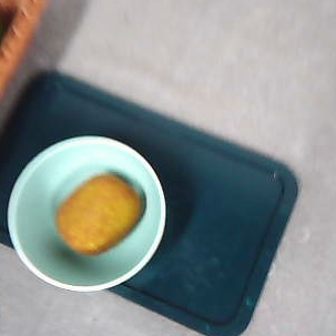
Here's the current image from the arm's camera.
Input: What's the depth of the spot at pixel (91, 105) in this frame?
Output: 47.0 centimetres
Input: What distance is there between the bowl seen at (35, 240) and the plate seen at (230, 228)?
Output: 16.6 centimetres
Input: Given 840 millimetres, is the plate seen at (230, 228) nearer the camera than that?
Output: yep
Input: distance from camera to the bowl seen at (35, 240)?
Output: 40.0 centimetres
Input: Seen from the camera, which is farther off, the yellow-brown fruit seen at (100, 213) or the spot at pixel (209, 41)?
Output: the spot at pixel (209, 41)
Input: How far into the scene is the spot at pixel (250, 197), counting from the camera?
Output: 44.3 centimetres
